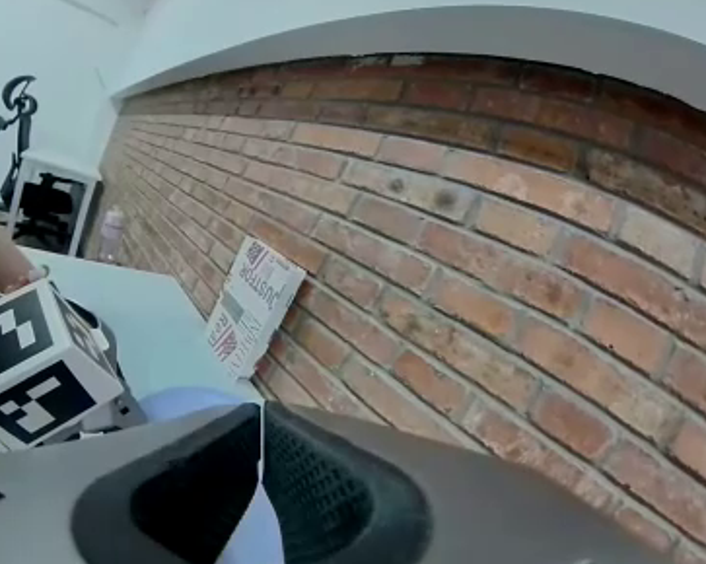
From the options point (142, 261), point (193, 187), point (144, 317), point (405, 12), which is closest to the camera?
point (405, 12)

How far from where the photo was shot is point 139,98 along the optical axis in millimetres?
1696

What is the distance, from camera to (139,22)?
1.800 m

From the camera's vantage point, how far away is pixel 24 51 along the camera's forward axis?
43.94 inches

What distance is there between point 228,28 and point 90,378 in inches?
41.23

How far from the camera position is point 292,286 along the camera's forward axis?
557 mm

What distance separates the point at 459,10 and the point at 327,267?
47.3 centimetres

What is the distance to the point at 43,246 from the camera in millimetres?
1670

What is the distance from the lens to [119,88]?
1595mm

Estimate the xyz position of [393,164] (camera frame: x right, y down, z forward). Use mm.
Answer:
(80, -209, 523)

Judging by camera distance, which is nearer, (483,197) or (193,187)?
(483,197)

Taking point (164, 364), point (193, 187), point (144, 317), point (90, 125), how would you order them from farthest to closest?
point (90, 125) > point (193, 187) > point (144, 317) > point (164, 364)

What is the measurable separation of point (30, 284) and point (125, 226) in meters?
1.560

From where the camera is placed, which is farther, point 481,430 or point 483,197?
point 483,197

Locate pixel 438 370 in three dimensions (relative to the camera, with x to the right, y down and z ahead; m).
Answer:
(0.128, 0.129, 0.445)

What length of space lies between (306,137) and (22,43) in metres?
3.372

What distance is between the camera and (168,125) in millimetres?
1165

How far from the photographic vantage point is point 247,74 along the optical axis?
2.736 ft

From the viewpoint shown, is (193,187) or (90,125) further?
(90,125)

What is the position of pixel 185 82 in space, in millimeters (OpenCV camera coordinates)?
(-800, -1040, 1147)

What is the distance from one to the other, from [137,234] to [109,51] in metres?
2.512

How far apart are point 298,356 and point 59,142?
128.98 inches

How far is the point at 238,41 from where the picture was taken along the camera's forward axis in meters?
0.623
